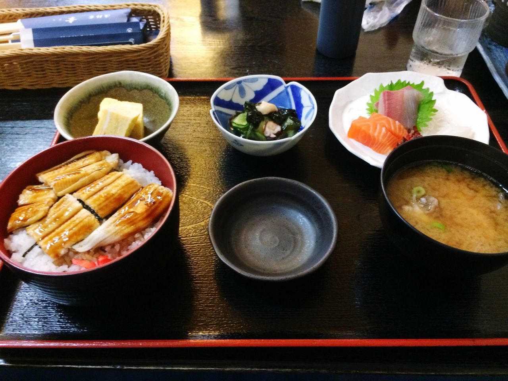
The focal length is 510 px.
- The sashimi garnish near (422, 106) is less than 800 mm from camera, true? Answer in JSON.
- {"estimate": true}
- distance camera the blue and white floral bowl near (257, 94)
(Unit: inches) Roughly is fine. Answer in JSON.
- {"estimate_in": 20}
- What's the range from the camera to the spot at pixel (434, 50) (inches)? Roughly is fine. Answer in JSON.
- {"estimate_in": 23}
